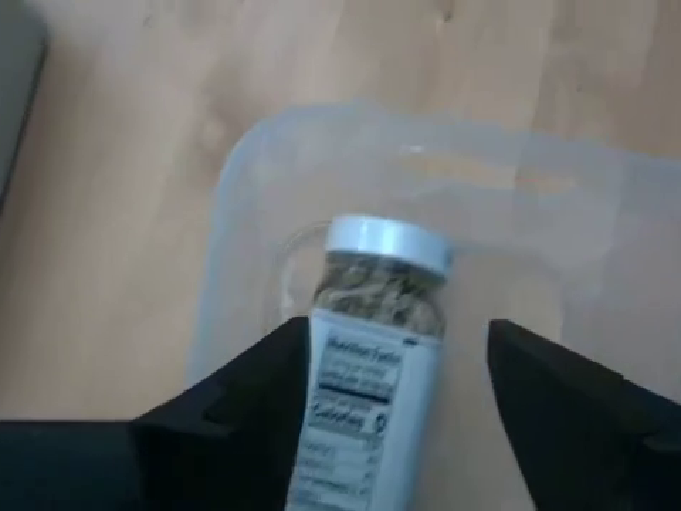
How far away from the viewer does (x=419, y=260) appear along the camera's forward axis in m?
0.140

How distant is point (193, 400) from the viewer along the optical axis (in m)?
0.066

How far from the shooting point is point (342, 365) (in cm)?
13.3

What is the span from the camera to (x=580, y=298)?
19.6 centimetres

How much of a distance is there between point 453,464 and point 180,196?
155 mm

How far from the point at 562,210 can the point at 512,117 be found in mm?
48

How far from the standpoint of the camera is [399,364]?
0.441 ft

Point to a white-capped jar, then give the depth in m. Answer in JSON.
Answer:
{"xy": [369, 356], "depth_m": 0.134}

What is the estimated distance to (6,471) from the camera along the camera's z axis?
36 millimetres

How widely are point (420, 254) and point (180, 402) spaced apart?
9.1 cm

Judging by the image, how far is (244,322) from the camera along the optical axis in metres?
0.185

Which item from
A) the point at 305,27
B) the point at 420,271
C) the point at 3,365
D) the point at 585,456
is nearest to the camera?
the point at 585,456

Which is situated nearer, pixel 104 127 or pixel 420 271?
pixel 420 271

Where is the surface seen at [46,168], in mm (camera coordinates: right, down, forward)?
(-121, -36, 189)

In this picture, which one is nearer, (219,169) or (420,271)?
(420,271)

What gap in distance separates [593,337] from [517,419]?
129 millimetres

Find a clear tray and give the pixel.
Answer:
(484, 186)

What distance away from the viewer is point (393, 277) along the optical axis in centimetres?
13.9

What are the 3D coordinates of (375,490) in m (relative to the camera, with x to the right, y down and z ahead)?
(0.010, 0.067, 0.129)
